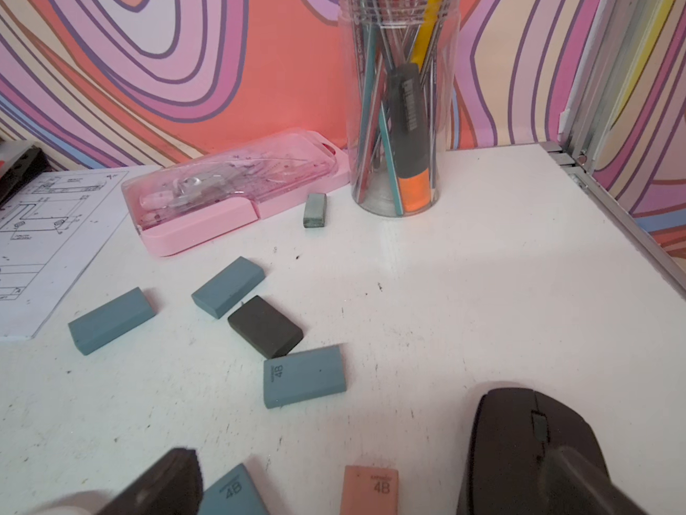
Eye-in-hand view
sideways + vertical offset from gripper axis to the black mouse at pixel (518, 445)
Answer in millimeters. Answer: 59 millimeters right, then 47 millimeters down
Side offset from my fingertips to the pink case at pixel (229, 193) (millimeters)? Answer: 143 millimeters left
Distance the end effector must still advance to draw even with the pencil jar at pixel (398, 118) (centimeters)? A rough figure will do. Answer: about 24 centimeters
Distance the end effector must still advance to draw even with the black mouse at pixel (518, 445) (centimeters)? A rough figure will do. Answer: about 5 centimeters
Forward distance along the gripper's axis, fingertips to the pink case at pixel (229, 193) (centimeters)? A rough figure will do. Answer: about 25 centimeters
